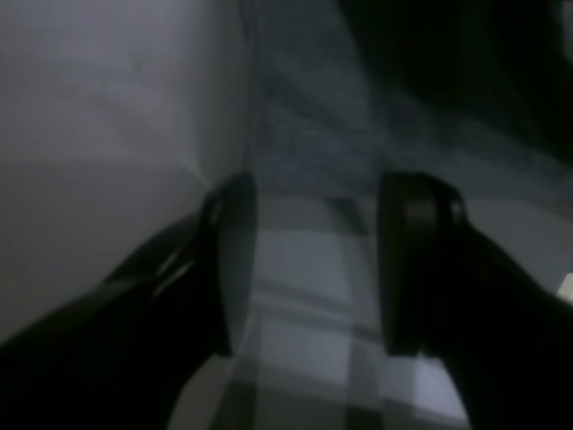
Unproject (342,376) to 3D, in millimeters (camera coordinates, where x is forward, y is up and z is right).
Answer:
(159, -61, 21)

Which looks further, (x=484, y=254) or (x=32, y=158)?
(x=32, y=158)

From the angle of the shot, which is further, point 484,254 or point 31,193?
point 31,193

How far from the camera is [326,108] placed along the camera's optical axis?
166mm

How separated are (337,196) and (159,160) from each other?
0.066 metres

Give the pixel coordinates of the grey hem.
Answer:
(416, 166)

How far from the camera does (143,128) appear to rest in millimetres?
155

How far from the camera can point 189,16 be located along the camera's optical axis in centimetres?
16.6

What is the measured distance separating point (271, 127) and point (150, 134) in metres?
0.042

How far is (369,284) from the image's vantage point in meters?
0.168

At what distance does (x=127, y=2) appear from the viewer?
16.1 cm

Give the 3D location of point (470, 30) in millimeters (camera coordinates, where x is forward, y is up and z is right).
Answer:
(194, 87, 86)

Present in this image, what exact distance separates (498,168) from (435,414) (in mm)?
108

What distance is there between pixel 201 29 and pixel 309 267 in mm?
99

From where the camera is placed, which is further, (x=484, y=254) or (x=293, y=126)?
(x=293, y=126)

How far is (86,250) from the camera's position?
144 millimetres

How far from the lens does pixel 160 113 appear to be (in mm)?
157

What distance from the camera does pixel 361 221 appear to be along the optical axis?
0.168 metres
